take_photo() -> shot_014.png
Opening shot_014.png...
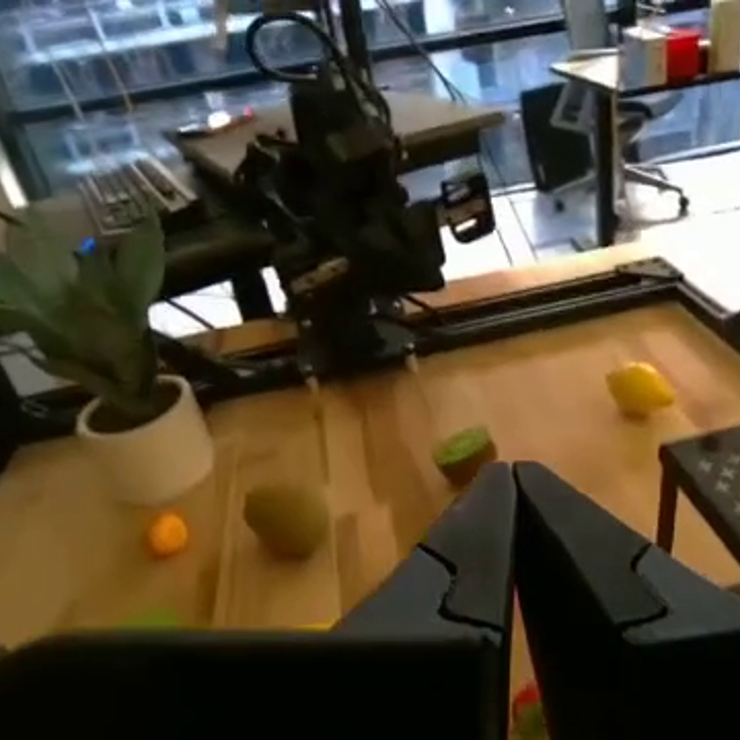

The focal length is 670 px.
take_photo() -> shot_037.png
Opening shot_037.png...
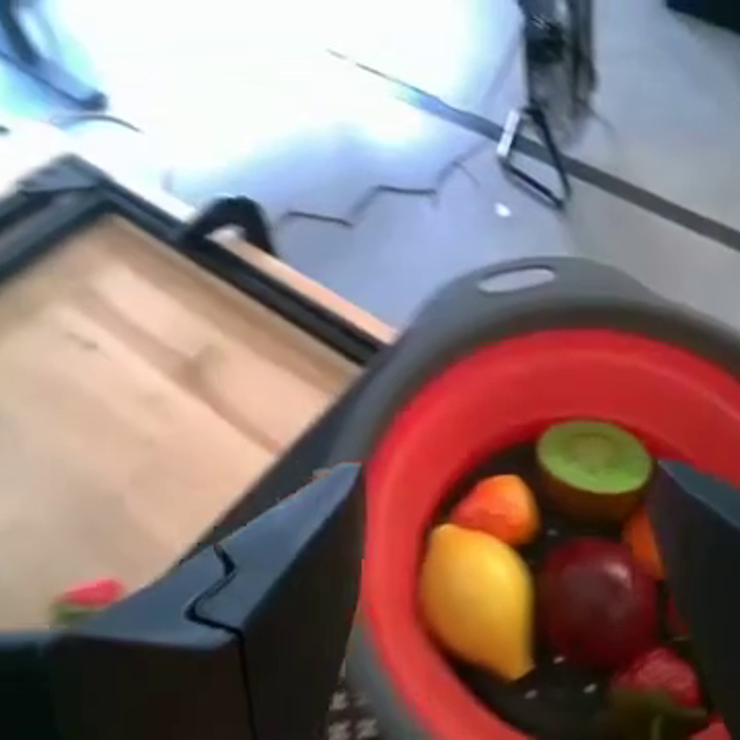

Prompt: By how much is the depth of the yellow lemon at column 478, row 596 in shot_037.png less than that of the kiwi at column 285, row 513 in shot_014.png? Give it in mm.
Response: 232mm

